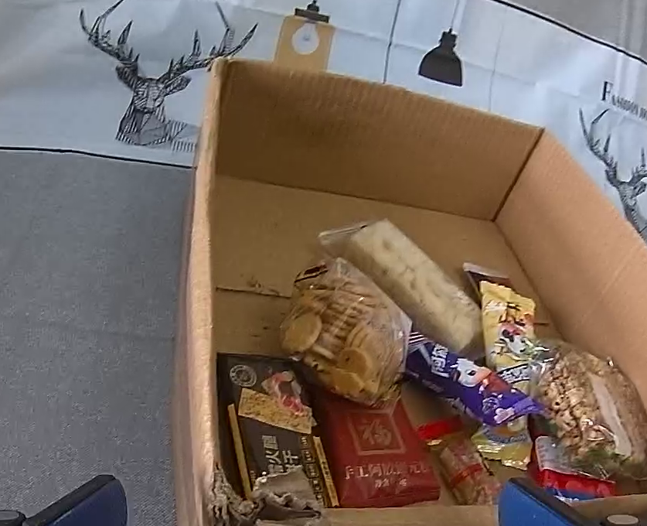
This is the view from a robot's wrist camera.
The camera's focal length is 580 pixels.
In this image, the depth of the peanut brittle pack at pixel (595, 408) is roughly 0.289 metres.
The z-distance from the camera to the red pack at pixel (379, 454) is 0.274 metres.
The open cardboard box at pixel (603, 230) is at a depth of 0.383 metres.
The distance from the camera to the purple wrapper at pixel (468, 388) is 0.291 metres.
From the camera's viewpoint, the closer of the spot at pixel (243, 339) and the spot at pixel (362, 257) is the spot at pixel (243, 339).
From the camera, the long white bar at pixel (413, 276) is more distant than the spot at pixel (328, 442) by 0.095 metres.
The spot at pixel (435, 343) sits 0.323 metres from the camera.
